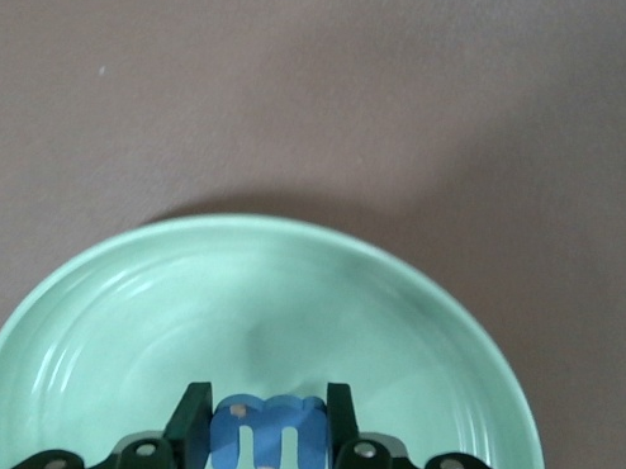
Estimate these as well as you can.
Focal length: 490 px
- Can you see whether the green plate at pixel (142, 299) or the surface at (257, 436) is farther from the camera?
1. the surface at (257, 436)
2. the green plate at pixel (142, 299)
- 2
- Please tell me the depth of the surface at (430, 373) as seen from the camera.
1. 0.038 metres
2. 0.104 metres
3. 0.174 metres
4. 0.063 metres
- 3
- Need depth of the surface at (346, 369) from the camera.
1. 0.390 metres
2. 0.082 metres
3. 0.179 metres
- 3
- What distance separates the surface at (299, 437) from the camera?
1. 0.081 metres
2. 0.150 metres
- 2
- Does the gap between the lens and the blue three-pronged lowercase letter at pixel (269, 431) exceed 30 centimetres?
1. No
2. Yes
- 1
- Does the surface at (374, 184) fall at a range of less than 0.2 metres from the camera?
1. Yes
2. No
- 1
